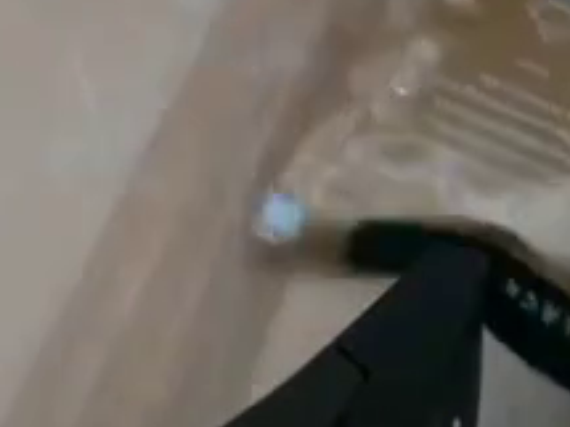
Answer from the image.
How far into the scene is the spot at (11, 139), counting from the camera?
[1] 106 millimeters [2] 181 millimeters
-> 1
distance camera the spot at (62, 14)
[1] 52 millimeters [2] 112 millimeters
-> 2
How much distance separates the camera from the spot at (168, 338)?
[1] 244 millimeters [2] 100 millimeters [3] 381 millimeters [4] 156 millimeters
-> 2
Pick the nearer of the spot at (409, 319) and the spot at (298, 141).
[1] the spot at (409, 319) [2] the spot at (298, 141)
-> 1
